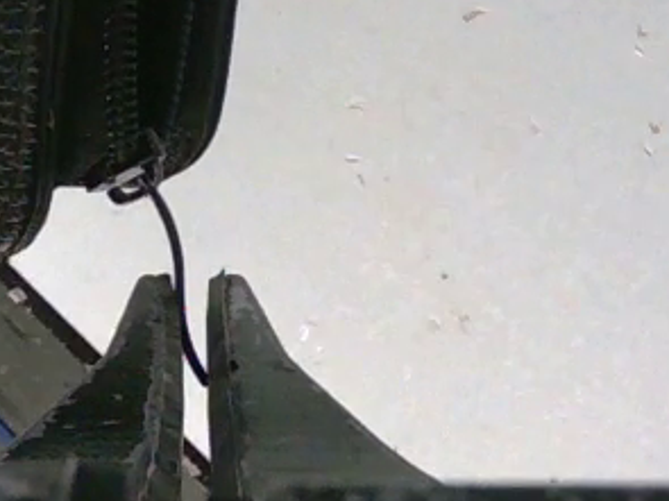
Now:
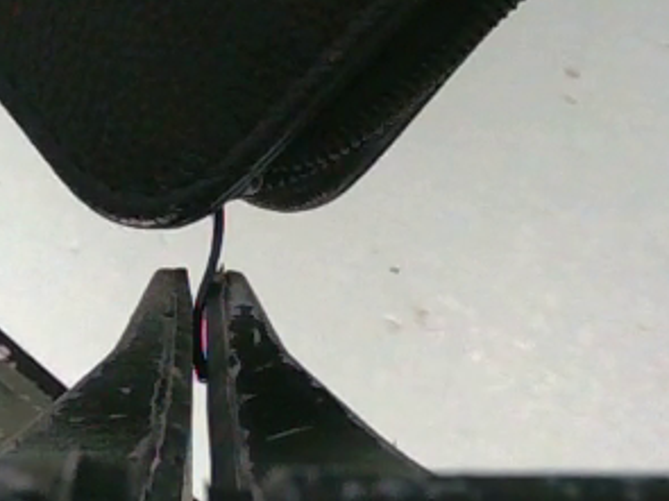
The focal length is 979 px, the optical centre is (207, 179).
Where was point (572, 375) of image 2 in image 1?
[600, 390]
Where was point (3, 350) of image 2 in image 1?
[20, 293]
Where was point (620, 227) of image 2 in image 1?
out of view
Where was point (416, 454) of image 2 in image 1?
[434, 440]
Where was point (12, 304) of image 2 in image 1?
[37, 253]
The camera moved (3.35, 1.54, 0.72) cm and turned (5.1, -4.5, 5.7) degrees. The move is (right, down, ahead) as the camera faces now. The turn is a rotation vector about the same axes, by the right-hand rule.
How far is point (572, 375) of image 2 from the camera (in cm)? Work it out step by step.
Match in image 1: (600, 390)
Lens distortion: small
Without the rotation = (600, 390) rotated by (-5.1, 4.5, -5.7) degrees = (727, 446)
Parallax in x = 727 - 572 = 155 px
Pixels from centre = 727 - 207 = 520 px
Depth = (focal length × move right - pixels from centre × move ahead) / parallax = (979 × 3.35 - 520 × 0.72) / 155 = (3279.65 - 374.4) / 155 = 2905.25 / 155 = 18.7 cm
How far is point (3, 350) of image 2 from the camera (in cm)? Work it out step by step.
Match in image 1: (20, 293)
Lens distortion: small
Without the rotation = (20, 293) rotated by (-5.1, 4.5, -5.7) degrees = (113, 395)
Parallax in x = 113 - 3 = 110 px
Pixels from centre = 113 - 207 = -94 px
Depth = (focal length × move right - pixels from centre × move ahead) / parallax = (979 × 3.35 - (-94) × 0.72) / 110 = (3279.65 - (-67.68)) / 110 = 3347.33 / 110 = 30.4 cm
